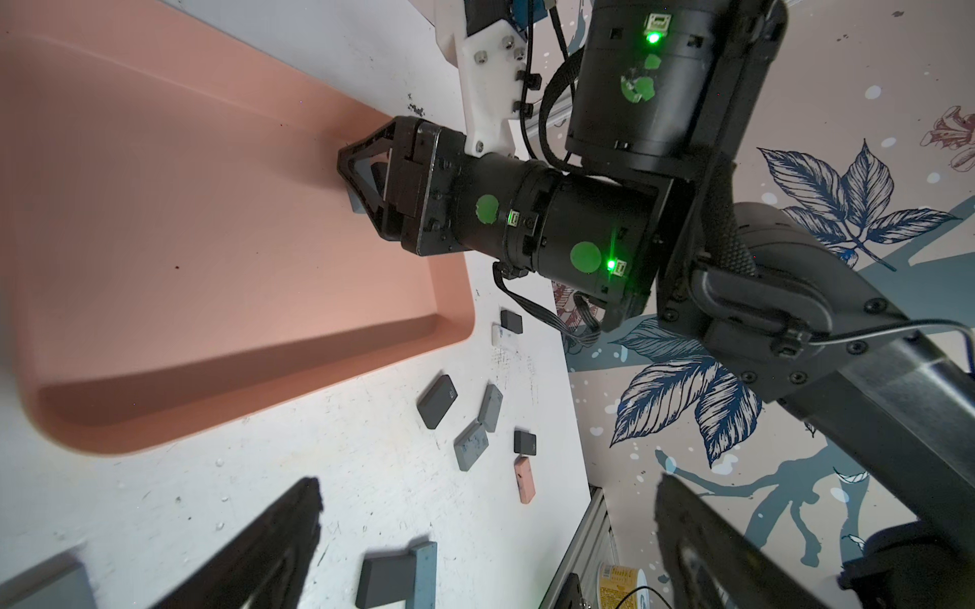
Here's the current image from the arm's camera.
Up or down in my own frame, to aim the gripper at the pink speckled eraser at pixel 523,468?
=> down
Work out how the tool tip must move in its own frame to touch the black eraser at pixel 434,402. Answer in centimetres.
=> 4.6 centimeters left, 13.5 centimeters down, 17.9 centimeters forward
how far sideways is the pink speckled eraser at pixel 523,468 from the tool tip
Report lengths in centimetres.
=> 4.8 centimeters right
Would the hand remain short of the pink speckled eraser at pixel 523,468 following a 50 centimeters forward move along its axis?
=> no
